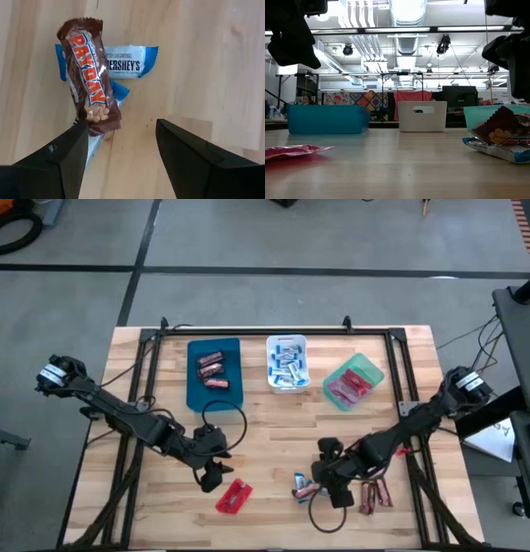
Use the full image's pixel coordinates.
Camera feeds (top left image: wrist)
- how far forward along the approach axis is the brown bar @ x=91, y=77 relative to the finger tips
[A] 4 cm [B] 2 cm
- A
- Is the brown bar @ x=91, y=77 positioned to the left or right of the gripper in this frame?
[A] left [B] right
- A
